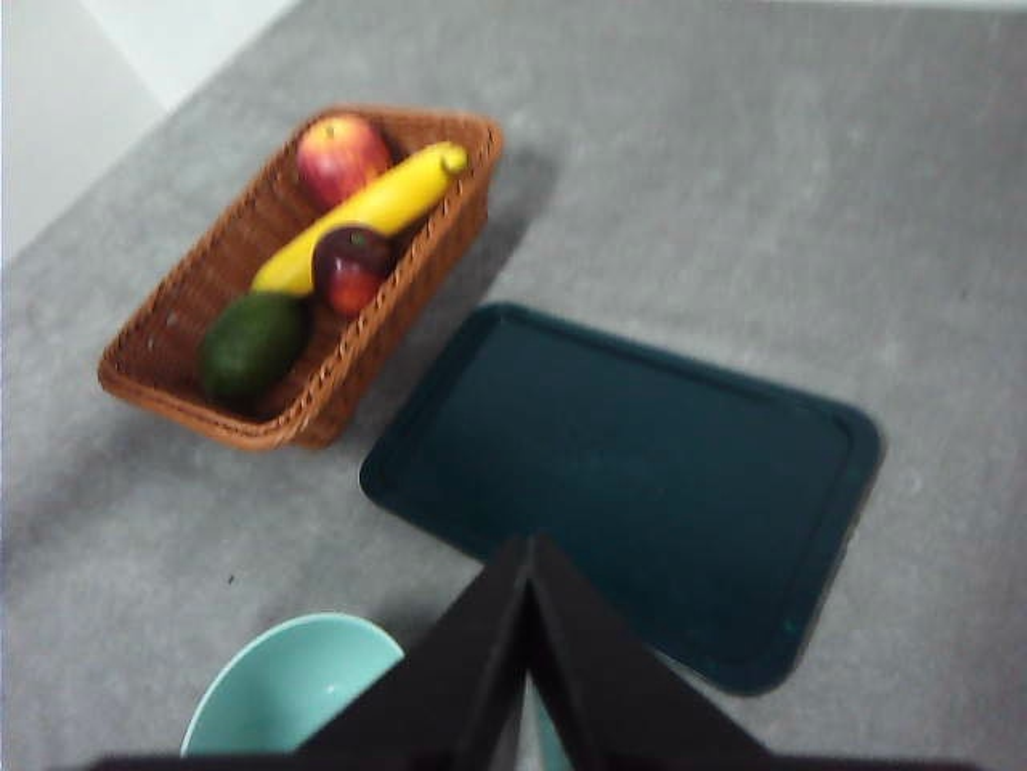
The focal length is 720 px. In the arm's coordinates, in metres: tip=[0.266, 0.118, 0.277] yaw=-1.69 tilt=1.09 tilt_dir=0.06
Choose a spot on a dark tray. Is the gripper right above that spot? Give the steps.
Dark tray: pixel (628, 481)
Where the gripper would land: below the image
Offset right in the image ≈ -0.017 m
Offset up in the image ≈ 0.157 m
Image right, in the arm's axes = (cos(yaw), sin(yaw)) = (cos(-1.69), sin(-1.69)) = (-0.119, -0.993)
Image up, in the arm's axes = (-sin(yaw), cos(yaw)) = (0.993, -0.119)
Move = offset right × image right + offset up × image up = -0.017 × (-0.119, -0.993) + 0.157 × (0.993, -0.119) = (0.158, -0.002) m
Target = tip + move = (0.266, 0.118) + (0.158, -0.002) = (0.424, 0.116) m
Length of the move = √(0.158² + (-0.002)²) = 0.158 m
Lined up (within 0.02 m)? 0.158 ≥ 0.02, so no
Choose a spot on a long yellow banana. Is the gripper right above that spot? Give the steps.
Long yellow banana: pixel (358, 216)
Where the gripper would land: below the image
Offset right in the image ≈ -0.177 m
Offset up in the image ≈ 0.358 m
Image right, in the arm's axes = (cos(yaw), sin(yaw)) = (cos(-1.69), sin(-1.69)) = (-0.119, -0.993)
Image up, in the arm's axes = (-sin(yaw), cos(yaw)) = (0.993, -0.119)
Move = offset right × image right + offset up × image up = -0.177 × (-0.119, -0.993) + 0.358 × (0.993, -0.119) = (0.377, 0.133) m
Target = tip + move = (0.266, 0.118) + (0.377, 0.133) = (0.643, 0.251) m
Length of the move = √(0.377² + 0.133²) = 0.400 m
Lined up (within 0.02 m)? 0.400 ≥ 0.02, so no
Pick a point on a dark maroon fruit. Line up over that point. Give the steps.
Dark maroon fruit: pixel (353, 267)
Where the gripper would land: below the image
Offset right in the image ≈ -0.171 m
Offset up in the image ≈ 0.303 m
Image right, in the arm's axes = (cos(yaw), sin(yaw)) = (cos(-1.69), sin(-1.69)) = (-0.119, -0.993)
Image up, in the arm's axes = (-sin(yaw), cos(yaw)) = (0.993, -0.119)
Move = offset right × image right + offset up × image up = -0.171 × (-0.119, -0.993) + 0.303 × (0.993, -0.119) = (0.321, 0.134) m
Target = tip + move = (0.266, 0.118) + (0.321, 0.134) = (0.587, 0.252) m
Length of the move = √(0.321² + 0.134²) = 0.348 m
Lined up already (within 0.02 m)? 0.348 ≥ 0.02, so no
